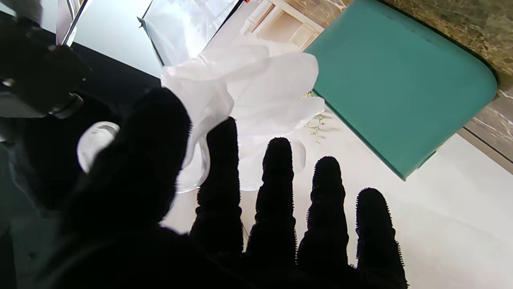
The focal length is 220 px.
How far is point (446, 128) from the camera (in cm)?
25.3
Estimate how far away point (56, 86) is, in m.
0.116
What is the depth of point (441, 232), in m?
0.472
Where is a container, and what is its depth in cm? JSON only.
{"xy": [400, 88], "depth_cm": 26.6}
